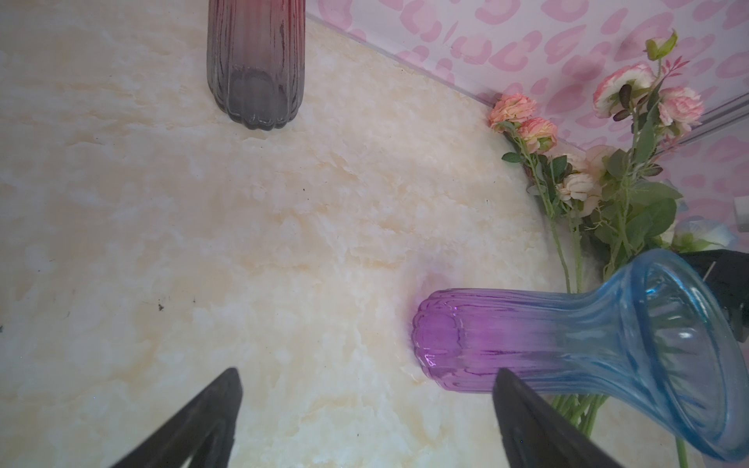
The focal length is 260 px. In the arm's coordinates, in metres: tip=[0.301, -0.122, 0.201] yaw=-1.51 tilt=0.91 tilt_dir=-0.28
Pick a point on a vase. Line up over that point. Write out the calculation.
Vase: at (256, 30)
Spot straight below the gripper: (284, 359)
Gap right in the picture ≈ -0.064 m
Gap up in the picture ≈ 0.250 m
Picture right, in the arm's axes = (cos(yaw), sin(yaw)) = (cos(-1.51), sin(-1.51)) = (0.061, -0.998)
Picture up, in the arm's axes = (-sin(yaw), cos(yaw)) = (0.998, 0.061)
Move = gap right × picture right + gap up × picture up = -0.064 × (0.061, -0.998) + 0.250 × (0.998, 0.061) = (0.246, 0.079) m
New position = tip + move = (0.301, -0.122) + (0.246, 0.079) = (0.547, -0.043) m
Length of the move = √(0.246² + 0.079²) = 0.258 m
Lined up before the move (within 0.02 m)? 0.258 ≥ 0.02, so no
